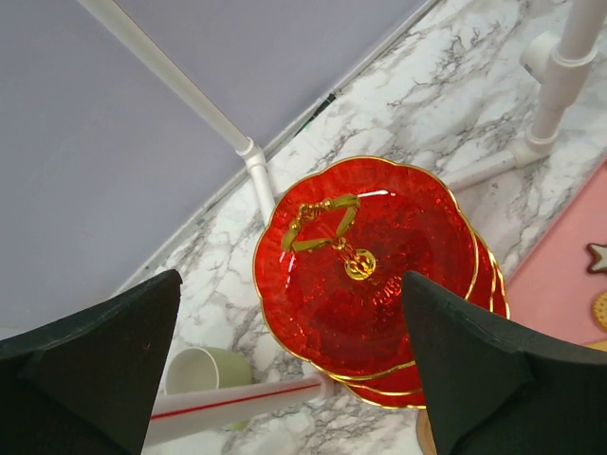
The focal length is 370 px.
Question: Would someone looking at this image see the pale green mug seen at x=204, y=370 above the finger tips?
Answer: No.

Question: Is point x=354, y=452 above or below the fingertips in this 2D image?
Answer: Point x=354, y=452 appears below the fingertips in the 2D image.

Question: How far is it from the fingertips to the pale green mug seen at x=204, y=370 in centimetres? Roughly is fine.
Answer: It's 40 cm.

